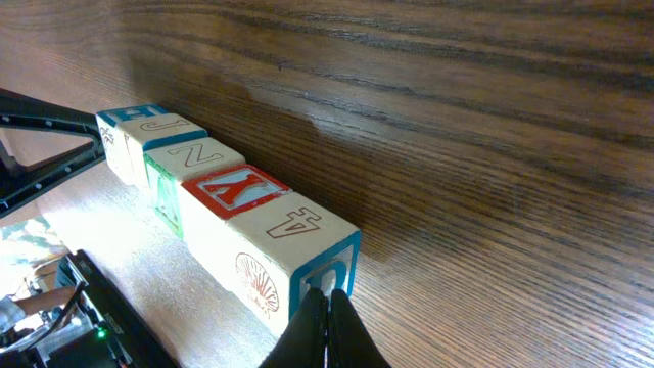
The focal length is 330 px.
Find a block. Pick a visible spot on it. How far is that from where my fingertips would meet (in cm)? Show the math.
Where the fingertips would meet: pixel (323, 304), depth ≈ 9.5 cm
Block: pixel (182, 162), depth ≈ 12.7 cm
Ahead = object depth - fingertip depth = 12.7 - 9.5 = 3.2 cm
Right of the fingertips ≈ -5.4 cm
Down from the fingertips ≈ -4.3 cm
Straight-line distance = √(ahead² + right² + down²) = √(3.2² + (-5.4)² + (-4.3)²) = 7.6 cm
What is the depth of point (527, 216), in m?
0.08
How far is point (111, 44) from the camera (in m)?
0.20
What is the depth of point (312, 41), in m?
0.10
